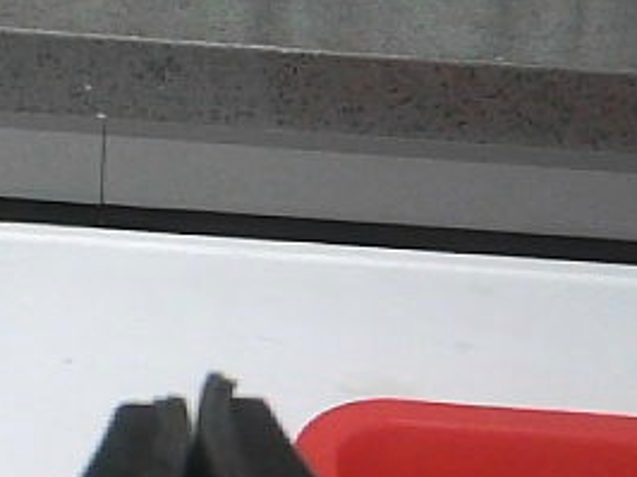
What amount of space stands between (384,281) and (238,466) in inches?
17.53

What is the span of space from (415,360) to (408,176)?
11.1 cm

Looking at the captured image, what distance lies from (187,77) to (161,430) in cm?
42.5

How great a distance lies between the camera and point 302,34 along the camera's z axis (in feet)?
1.787

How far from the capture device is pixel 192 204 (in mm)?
571

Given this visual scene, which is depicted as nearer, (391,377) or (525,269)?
(391,377)

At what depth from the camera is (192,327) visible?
0.494 m

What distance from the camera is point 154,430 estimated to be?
114 millimetres

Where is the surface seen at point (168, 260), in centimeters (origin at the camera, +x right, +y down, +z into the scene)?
(-6.9, 1.0, 54.1)

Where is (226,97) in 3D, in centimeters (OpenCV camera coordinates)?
(-4.2, -6.4, 53.3)

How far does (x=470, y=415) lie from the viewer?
15.91 inches

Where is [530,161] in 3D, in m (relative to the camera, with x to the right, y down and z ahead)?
(0.099, -0.036, 0.568)

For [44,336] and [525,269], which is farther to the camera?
[525,269]

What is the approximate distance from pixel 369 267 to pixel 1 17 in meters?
0.208

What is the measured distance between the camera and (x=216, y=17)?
55.9cm

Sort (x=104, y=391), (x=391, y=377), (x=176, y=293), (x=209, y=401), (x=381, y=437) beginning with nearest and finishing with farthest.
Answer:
(x=209, y=401)
(x=381, y=437)
(x=104, y=391)
(x=391, y=377)
(x=176, y=293)

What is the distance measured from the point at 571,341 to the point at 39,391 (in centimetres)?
22.8

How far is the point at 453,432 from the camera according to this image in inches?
15.70

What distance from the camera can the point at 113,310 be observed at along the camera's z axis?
49.8 cm

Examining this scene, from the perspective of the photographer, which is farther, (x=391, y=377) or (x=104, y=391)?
(x=391, y=377)

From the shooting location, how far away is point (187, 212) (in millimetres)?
577

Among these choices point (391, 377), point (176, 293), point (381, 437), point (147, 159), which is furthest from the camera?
point (147, 159)

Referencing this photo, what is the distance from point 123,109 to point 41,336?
119mm
